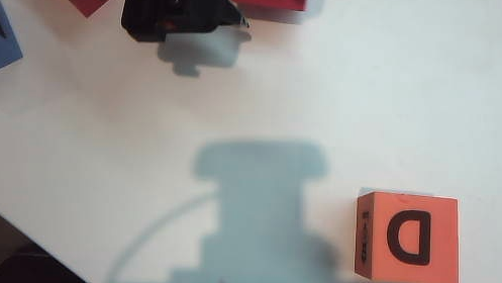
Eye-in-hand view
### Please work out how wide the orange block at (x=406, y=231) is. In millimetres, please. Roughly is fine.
61

